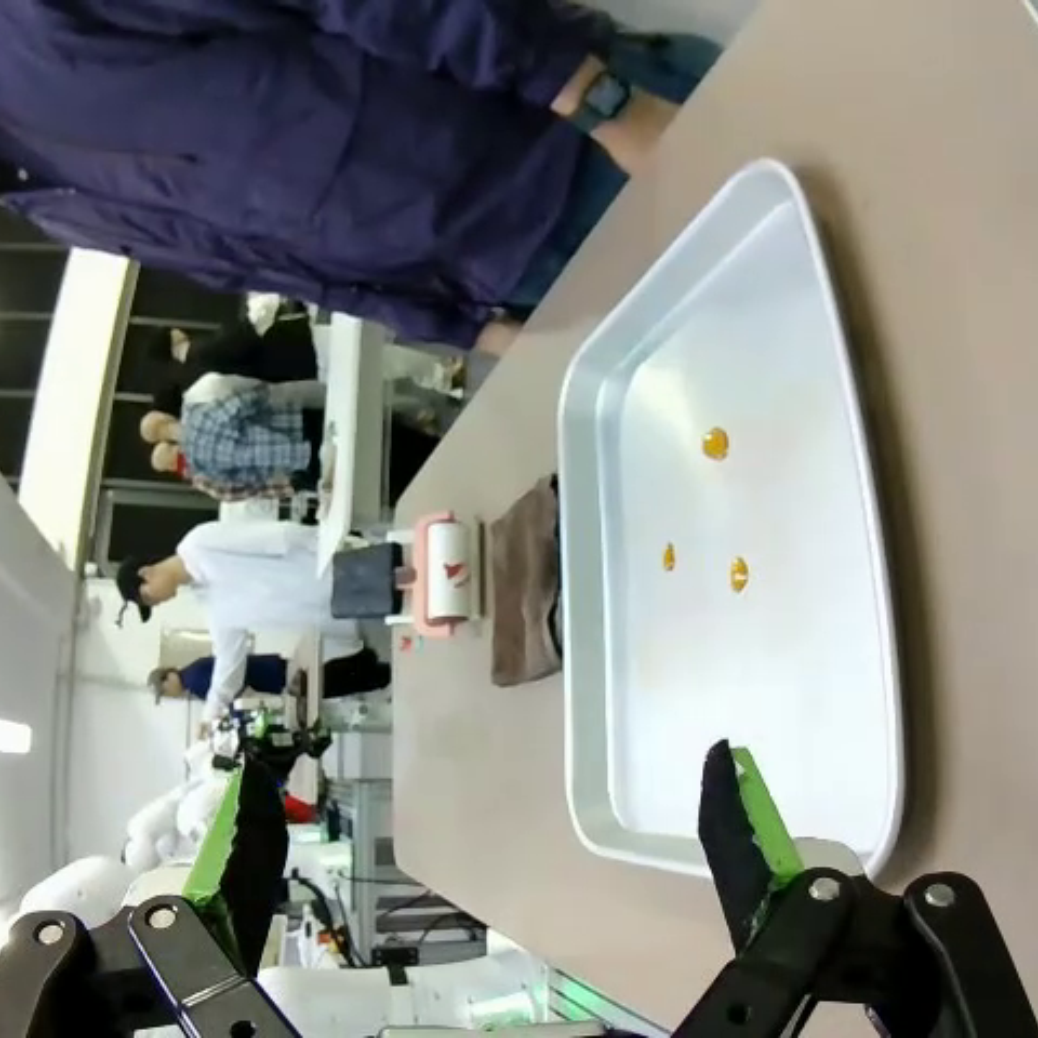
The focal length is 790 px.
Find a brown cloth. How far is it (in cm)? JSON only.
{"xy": [528, 649], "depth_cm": 66.3}
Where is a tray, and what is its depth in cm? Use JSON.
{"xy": [725, 340], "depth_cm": 43.0}
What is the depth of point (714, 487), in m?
0.435
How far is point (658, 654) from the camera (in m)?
0.478
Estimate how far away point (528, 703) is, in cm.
68.8
